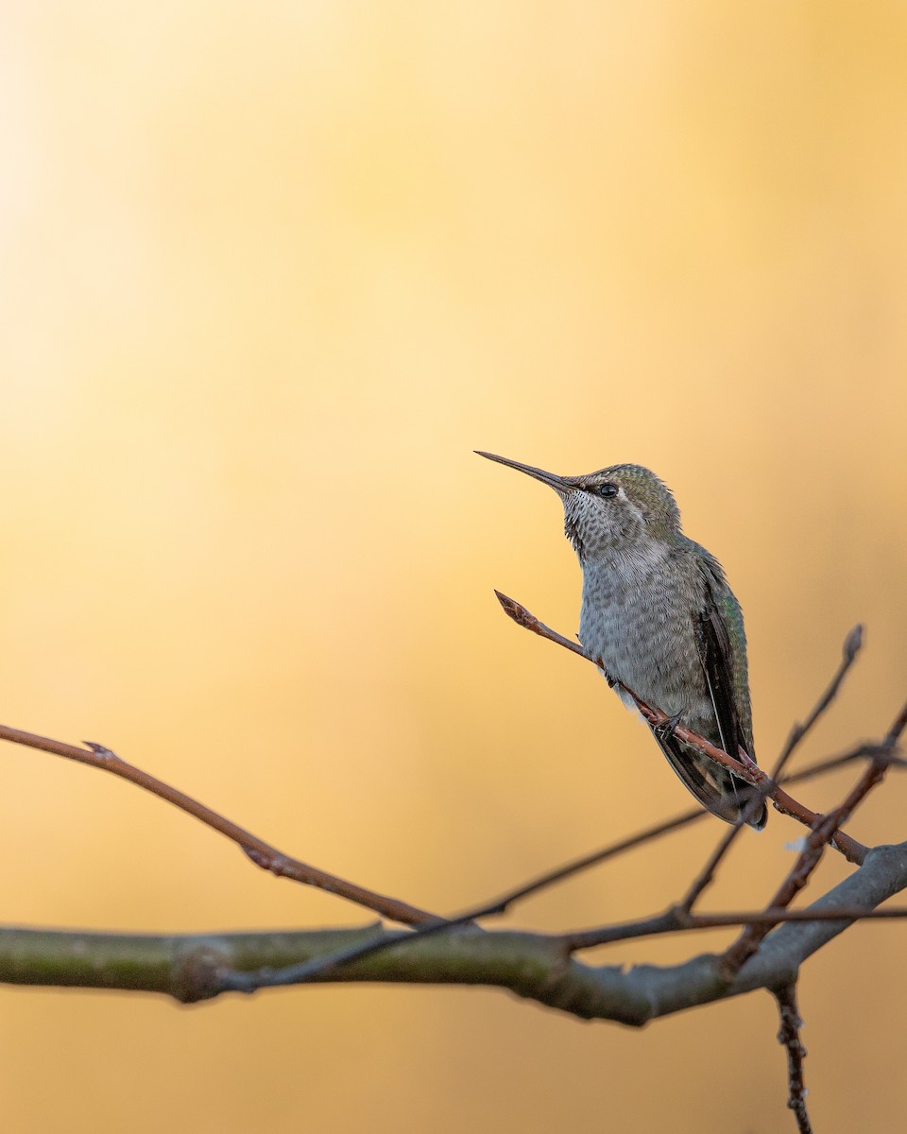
Tell me how far it is between the surface at (618, 648) and the hummingbird located at (659, 624).
1.0 cm.
Which is nearer to us in this shot, the surface at (330, 941) or the hummingbird located at (659, 624)?
A: the hummingbird located at (659, 624) B: the surface at (330, 941)
B: the surface at (330, 941)
How far is the surface at (5, 942) to the surface at (330, 941)?
A: 3.8 cm B: 2.2 cm C: 1.3 cm
A: 3.8 cm
Tell me how far into the scene the surface at (5, 942) sits, measured from the camera.
A: 69.0 cm B: 38.3 cm C: 11.9 cm D: 21.3 cm
D: 21.3 cm
